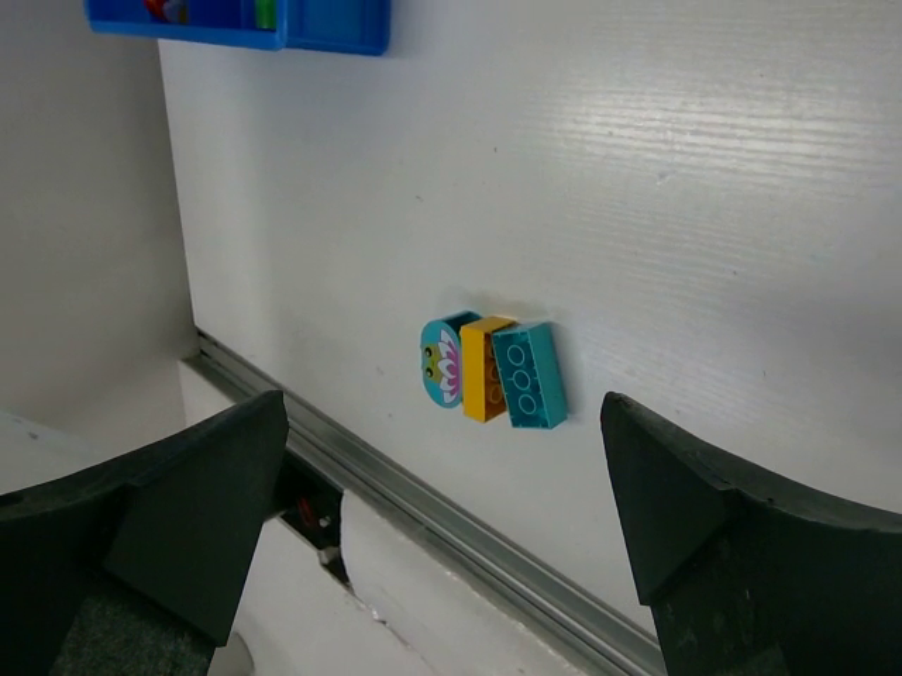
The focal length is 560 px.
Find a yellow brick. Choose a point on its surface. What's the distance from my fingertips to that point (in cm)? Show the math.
Where the fingertips would meet: pixel (441, 405), depth ≈ 14.9 cm
Yellow brick: pixel (484, 395), depth ≈ 35.8 cm
Forward = object depth - fingertip depth = 35.8 - 14.9 = 20.9 cm
Right of the fingertips ≈ 1.9 cm
Down from the fingertips ≈ 2.0 cm
Distance = √(forward² + right² + down²) = √(20.9² + 1.9² + 2.0²) = 21.1 cm
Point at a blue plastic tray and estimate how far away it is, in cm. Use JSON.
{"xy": [353, 27], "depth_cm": 35.5}
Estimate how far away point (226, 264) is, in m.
0.637
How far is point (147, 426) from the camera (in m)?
0.798
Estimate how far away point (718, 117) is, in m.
0.251
